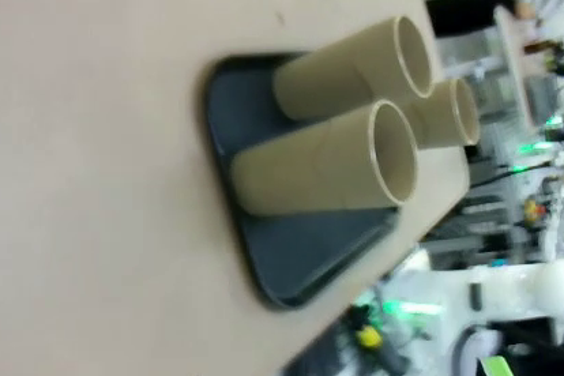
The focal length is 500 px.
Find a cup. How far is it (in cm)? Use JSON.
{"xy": [382, 61], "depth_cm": 45.2}
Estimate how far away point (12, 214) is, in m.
0.290
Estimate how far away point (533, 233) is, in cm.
233.1
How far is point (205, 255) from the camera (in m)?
0.429
